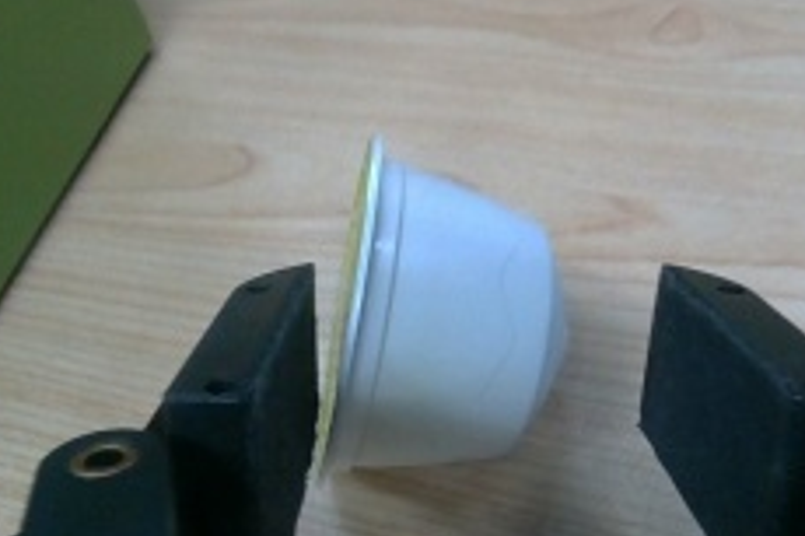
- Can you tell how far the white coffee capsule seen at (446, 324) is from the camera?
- 8.8 centimeters
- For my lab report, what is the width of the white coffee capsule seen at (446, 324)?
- 2.8 centimeters
